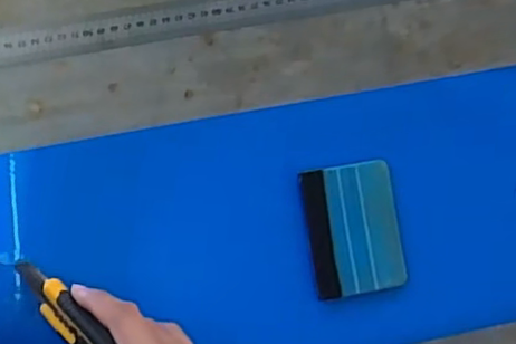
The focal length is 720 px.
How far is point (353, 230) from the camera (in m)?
0.55
